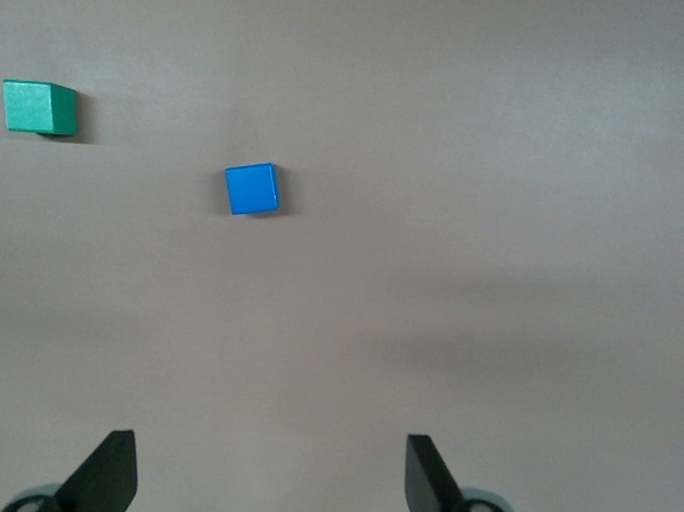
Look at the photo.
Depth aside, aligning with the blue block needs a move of 4.3 cm left and 11.6 cm up.
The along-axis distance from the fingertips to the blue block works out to 34.1 cm.
